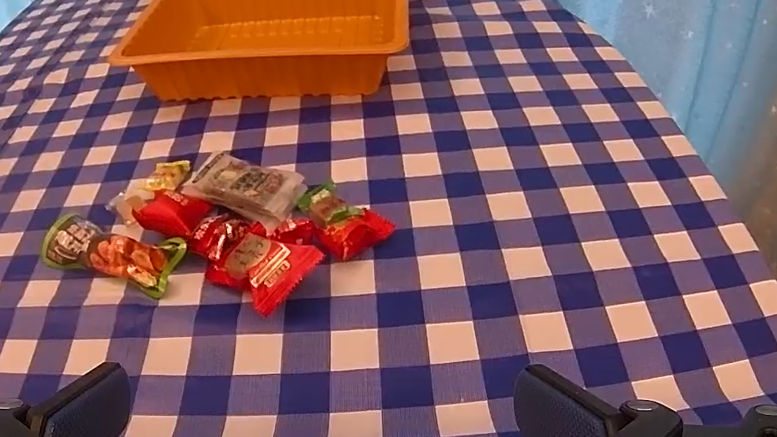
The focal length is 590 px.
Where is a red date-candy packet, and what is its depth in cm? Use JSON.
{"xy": [172, 213], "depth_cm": 39.7}
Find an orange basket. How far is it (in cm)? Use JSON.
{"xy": [308, 25], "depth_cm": 64.3}
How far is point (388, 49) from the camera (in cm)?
46.9
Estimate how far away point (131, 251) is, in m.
0.389
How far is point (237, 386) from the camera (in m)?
0.328
